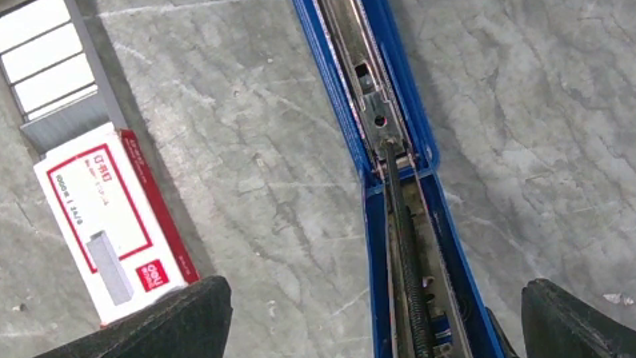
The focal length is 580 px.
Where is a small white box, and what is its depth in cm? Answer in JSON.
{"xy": [94, 172], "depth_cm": 21.7}
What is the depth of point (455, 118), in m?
0.23
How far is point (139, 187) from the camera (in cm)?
21.8
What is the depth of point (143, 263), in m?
0.22
